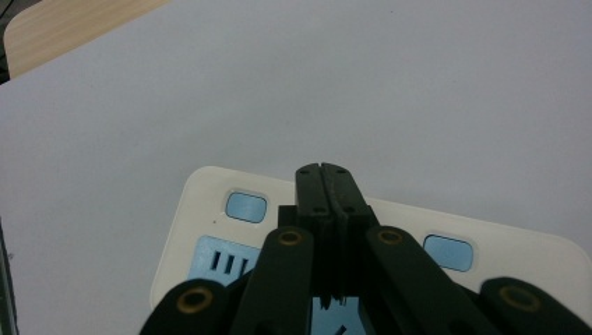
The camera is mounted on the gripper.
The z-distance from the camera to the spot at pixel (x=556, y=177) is 5.8 in.
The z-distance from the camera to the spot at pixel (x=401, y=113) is 6.6 in.
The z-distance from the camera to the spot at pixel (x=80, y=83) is 8.1 in.
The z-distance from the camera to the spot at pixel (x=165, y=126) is 7.3 in.
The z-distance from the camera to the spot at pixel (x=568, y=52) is 6.6 in.
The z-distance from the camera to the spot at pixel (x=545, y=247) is 4.5 in.
